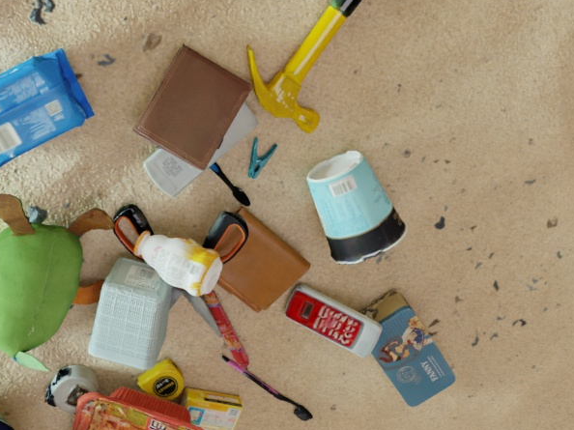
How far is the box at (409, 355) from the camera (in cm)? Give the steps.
Edges: (372, 302), (436, 394)
Physical size across the view ≈ 16.5 cm
Size in pixels = sqrt((436 - 372)^2 + (394 - 302)^2) = 112 px
Focal length ≈ 890 px
Depth = focal length * physical size / size in pixels = 890 * 16.5 / 112 = 131.1 cm
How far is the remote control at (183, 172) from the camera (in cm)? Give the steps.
Edges: (153, 183), (247, 104)
Physical size across the view ≈ 15.3 cm
Size in pixels = sqrt((247 - 153)^2 + (183 - 104)^2) = 123 px
Depth = focal length * physical size / size in pixels = 890 * 15.3 / 123 = 110.7 cm
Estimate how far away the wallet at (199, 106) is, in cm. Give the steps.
Edges: (217, 63), (168, 151)
Physical size across the view ≈ 12.1 cm
Size in pixels = sqrt((217 - 168)^2 + (151 - 63)^2) = 101 px
Depth = focal length * physical size / size in pixels = 890 * 12.1 / 101 = 106.6 cm
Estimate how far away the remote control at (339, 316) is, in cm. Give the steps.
Edges: (289, 297), (376, 343)
Physical size across the view ≈ 13.8 cm
Size in pixels = sqrt((376 - 289)^2 + (343 - 297)^2) = 98 px
Depth = focal length * physical size / size in pixels = 890 * 13.8 / 98 = 125.3 cm
